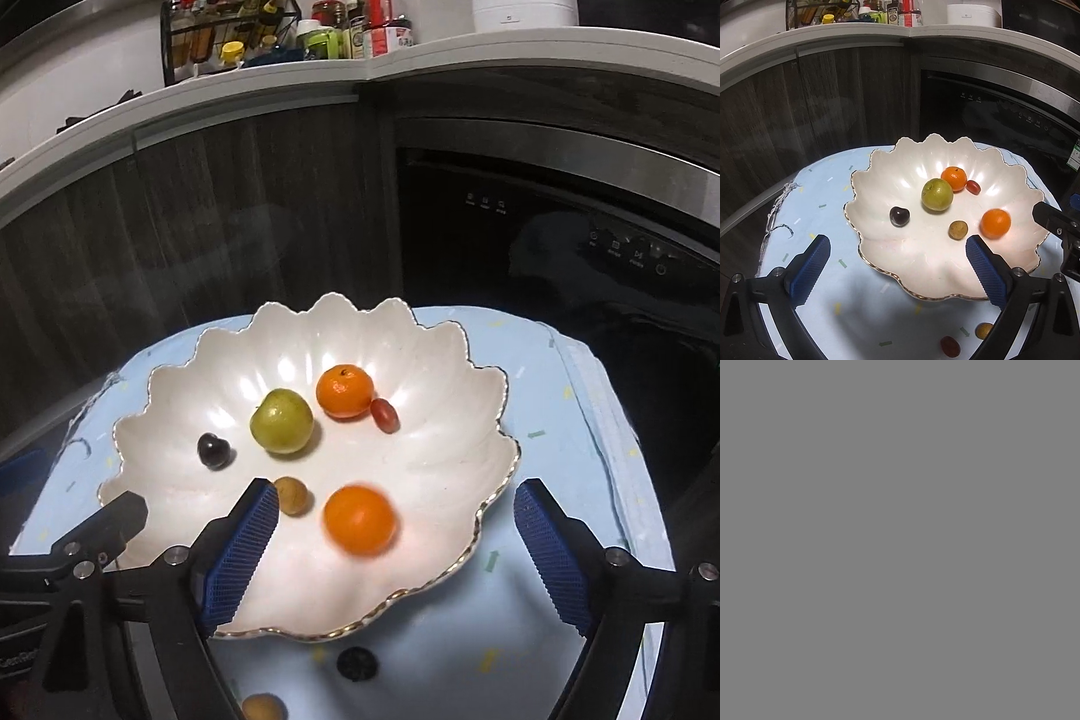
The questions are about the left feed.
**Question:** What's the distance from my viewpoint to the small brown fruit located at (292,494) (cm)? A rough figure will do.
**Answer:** 22 cm

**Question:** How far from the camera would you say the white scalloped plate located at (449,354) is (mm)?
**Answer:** 263 mm

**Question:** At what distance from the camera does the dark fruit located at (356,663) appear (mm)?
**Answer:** 140 mm

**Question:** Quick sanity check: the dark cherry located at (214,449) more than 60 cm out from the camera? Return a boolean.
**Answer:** False

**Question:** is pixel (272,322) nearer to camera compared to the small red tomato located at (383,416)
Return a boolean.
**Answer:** False

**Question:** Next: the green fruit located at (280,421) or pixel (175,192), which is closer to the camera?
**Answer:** The green fruit located at (280,421)

